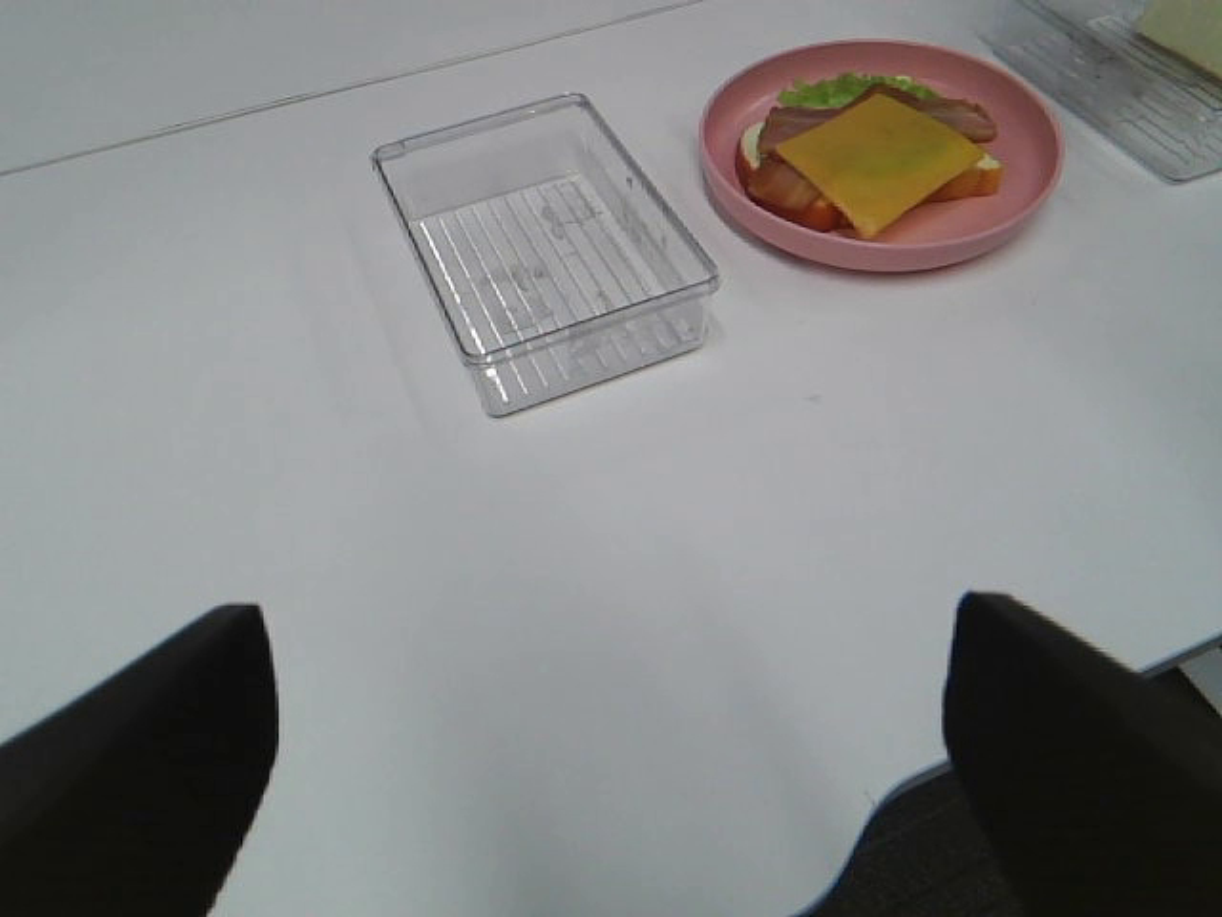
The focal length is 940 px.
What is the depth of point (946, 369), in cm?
47.9
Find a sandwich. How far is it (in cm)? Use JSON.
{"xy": [873, 155], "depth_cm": 54.4}
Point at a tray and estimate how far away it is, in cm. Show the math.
Pixel: (545, 251)
Opposite edges: (436, 294), (657, 193)
Span in the image = √((657 - 436)² + (294 - 193)²) = 243 px
Physical span ≈ 13.6 cm
Depth = focal length · physical span / span in the image = 940 · 13.6 / 243 = 52.6 cm
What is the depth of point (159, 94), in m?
0.69
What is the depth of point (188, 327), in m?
0.53
